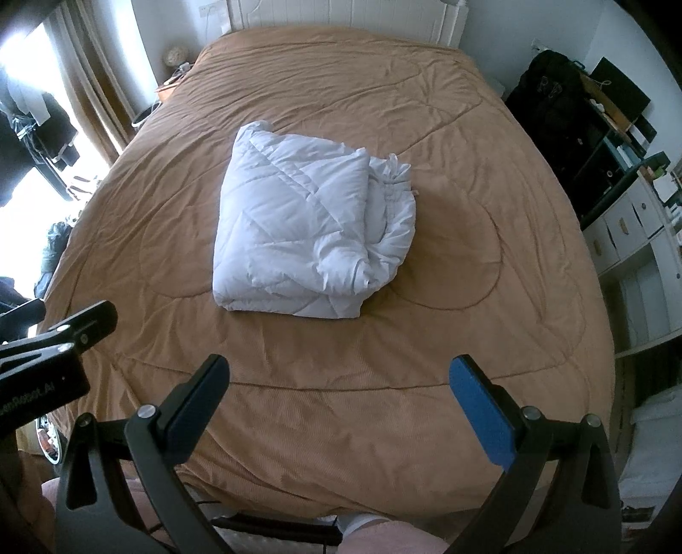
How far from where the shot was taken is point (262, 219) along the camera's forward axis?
1.139 ft

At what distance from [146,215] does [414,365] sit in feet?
2.073

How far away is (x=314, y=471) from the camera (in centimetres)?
29.5

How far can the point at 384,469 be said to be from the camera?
0.302 m

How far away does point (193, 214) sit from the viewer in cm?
47.4

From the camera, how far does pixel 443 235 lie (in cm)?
46.4

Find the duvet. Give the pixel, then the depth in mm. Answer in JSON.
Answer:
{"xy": [307, 230], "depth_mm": 345}

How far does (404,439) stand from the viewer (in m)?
0.325

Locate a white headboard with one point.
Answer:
(341, 16)

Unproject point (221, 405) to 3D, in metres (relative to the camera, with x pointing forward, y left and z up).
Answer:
(0.336, 0.178, -0.185)

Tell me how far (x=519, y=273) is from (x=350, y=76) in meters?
0.833

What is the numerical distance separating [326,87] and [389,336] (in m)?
0.777

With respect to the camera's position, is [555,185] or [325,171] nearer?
[325,171]

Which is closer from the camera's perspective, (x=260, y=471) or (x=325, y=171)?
(x=260, y=471)

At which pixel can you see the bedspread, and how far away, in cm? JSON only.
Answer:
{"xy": [489, 179], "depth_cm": 52.8}

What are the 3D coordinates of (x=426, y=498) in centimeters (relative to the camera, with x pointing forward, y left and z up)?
(27.6, -12.7, -32.0)

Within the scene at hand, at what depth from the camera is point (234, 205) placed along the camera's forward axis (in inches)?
14.70

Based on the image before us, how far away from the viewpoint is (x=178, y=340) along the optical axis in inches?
14.60

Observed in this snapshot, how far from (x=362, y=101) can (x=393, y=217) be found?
0.512m

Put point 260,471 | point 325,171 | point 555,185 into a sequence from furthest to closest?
1. point 555,185
2. point 325,171
3. point 260,471
